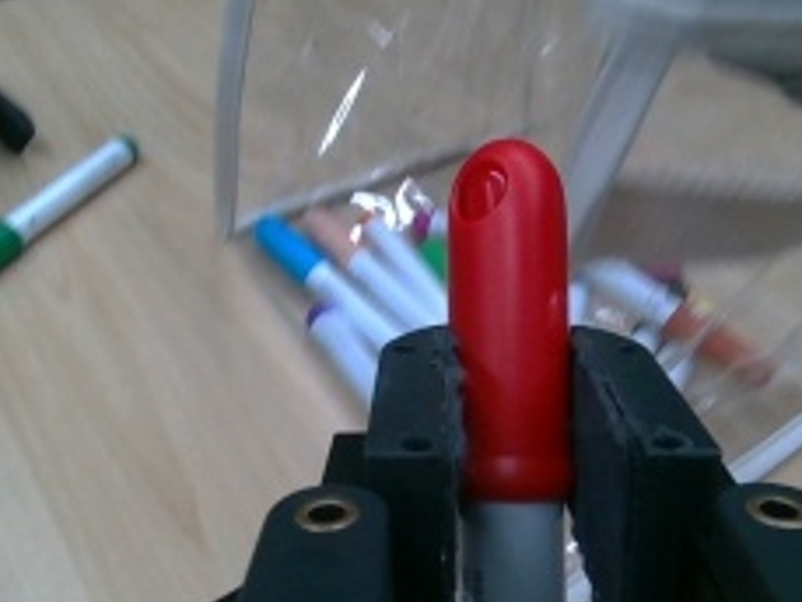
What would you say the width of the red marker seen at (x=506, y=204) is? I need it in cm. about 1.6 cm
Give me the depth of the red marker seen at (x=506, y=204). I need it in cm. about 10.2 cm
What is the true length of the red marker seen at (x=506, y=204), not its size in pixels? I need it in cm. about 4.9 cm
